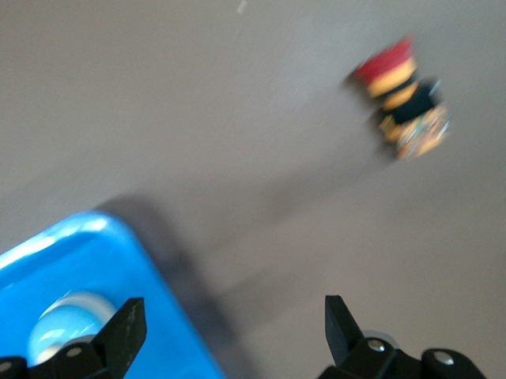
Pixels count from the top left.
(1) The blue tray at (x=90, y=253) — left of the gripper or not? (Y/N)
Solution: Y
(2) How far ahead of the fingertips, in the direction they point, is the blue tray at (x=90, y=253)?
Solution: That'd be 9.8 centimeters.
